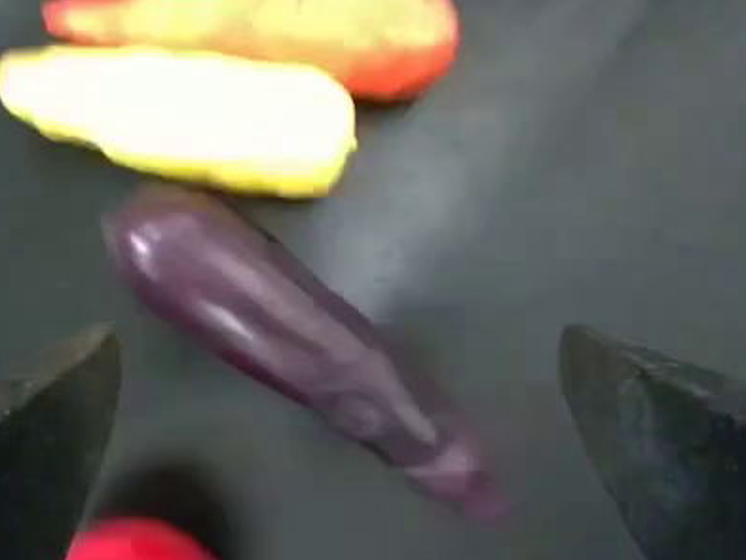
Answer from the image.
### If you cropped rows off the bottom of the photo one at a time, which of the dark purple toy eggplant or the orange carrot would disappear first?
the dark purple toy eggplant

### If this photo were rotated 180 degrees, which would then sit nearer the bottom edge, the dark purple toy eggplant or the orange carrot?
the orange carrot

